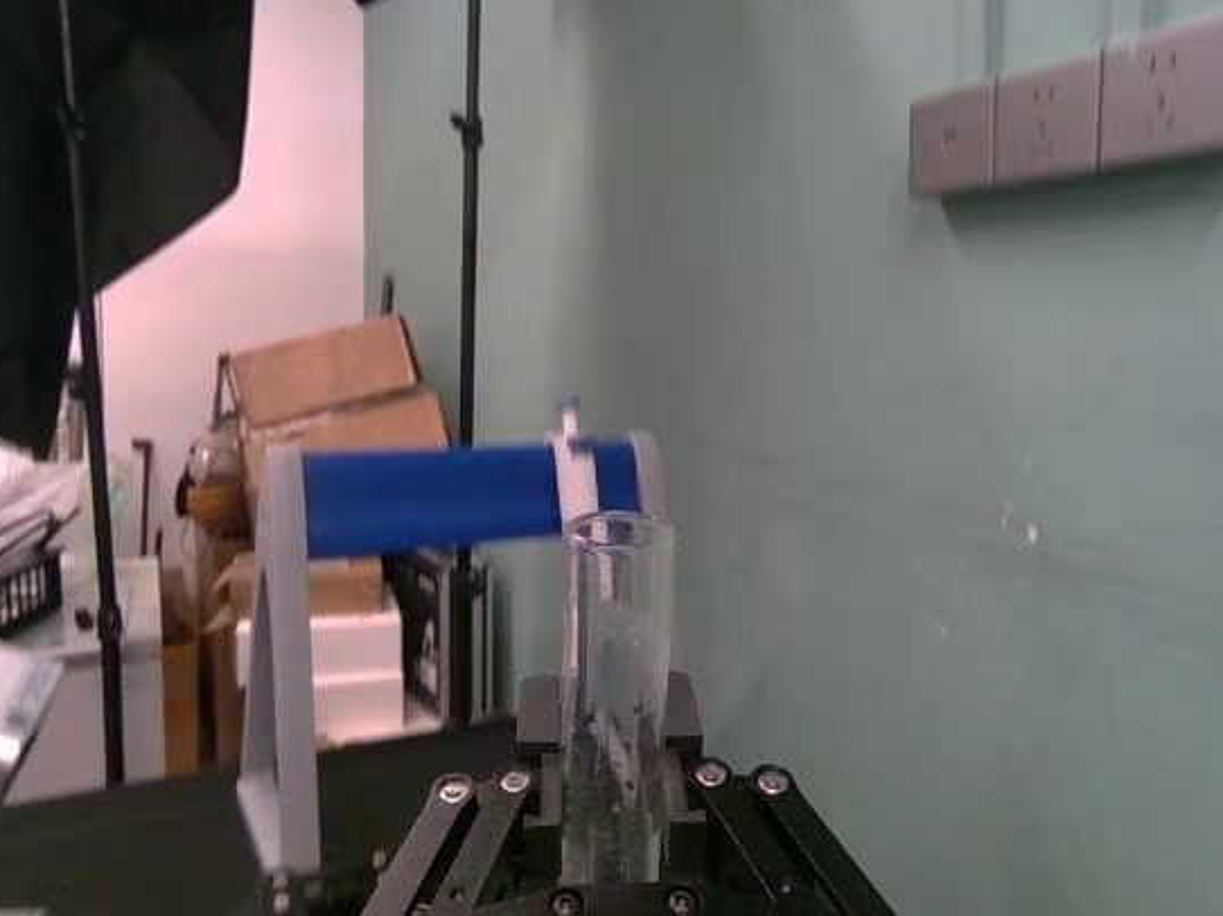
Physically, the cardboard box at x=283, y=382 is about 36 centimetres in length.
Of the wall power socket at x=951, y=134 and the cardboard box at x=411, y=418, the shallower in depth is the wall power socket.
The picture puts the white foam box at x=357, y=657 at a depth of 170 centimetres.
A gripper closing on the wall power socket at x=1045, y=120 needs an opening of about 8 centimetres.
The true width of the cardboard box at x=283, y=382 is 15 centimetres.
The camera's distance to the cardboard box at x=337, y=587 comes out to 176 centimetres.
